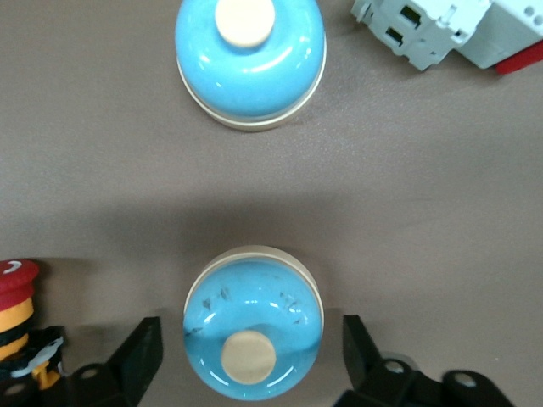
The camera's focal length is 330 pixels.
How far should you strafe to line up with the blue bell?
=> Right 0.1 inches
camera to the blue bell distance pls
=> 4.6 inches
